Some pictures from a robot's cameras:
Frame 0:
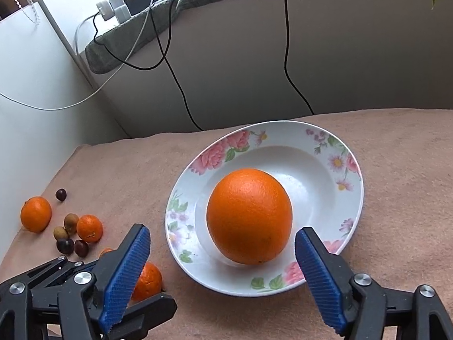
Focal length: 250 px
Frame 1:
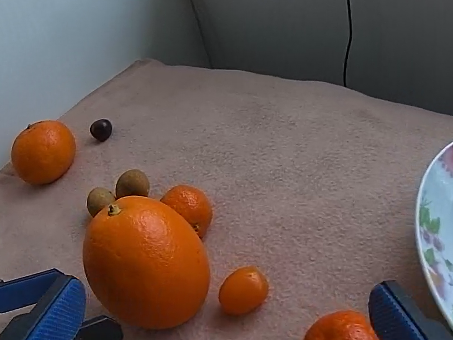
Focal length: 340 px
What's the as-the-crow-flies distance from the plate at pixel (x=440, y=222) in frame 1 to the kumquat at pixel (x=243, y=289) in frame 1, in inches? 4.6 inches
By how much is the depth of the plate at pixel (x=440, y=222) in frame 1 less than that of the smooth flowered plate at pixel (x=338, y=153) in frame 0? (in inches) 1.4 inches
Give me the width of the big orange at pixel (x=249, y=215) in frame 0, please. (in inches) 2.5 inches
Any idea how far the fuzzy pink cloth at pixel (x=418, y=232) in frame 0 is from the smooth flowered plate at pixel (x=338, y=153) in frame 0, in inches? 4.0 inches
